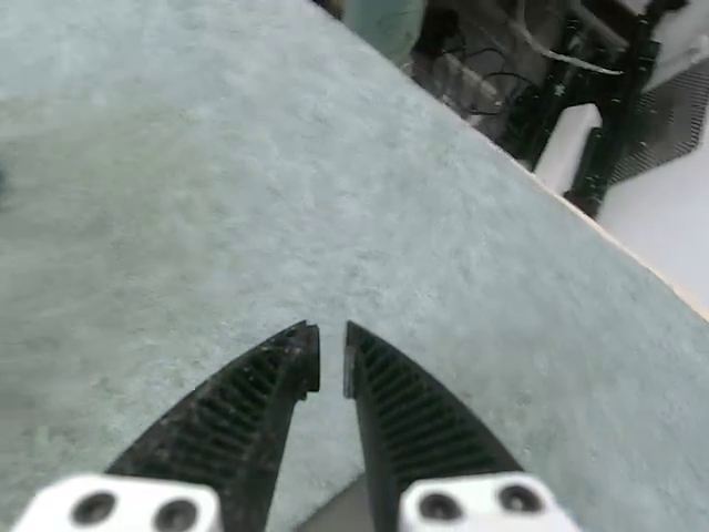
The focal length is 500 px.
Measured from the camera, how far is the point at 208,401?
0.10 metres

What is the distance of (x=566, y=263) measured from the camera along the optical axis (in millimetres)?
354

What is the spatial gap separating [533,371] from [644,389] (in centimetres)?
9.0

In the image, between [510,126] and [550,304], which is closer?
[550,304]

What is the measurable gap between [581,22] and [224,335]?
136.7cm

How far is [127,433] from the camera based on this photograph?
255 mm

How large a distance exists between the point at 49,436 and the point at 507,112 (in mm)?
1191

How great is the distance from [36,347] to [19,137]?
112 millimetres

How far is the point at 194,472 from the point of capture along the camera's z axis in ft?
0.27

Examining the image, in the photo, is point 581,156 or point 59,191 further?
point 581,156

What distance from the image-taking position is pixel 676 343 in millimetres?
368

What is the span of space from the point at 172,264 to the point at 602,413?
29.0cm

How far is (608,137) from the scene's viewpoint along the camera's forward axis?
999 millimetres

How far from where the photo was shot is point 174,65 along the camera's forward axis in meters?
0.30

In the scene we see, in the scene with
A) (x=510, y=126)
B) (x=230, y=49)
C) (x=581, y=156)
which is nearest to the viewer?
(x=230, y=49)

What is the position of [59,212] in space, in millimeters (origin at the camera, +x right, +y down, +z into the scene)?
(-153, -26, 267)

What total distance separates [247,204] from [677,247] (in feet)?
2.21

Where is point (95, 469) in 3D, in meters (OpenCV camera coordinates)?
(-0.124, 0.102, 0.247)

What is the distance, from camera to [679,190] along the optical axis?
0.79 meters

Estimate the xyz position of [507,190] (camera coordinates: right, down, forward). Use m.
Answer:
(0.111, -0.049, 0.352)

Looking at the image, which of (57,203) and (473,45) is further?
(473,45)

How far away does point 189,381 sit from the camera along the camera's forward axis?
267 millimetres

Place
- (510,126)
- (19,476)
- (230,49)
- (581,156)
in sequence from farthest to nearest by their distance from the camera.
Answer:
(510,126) > (581,156) > (230,49) > (19,476)
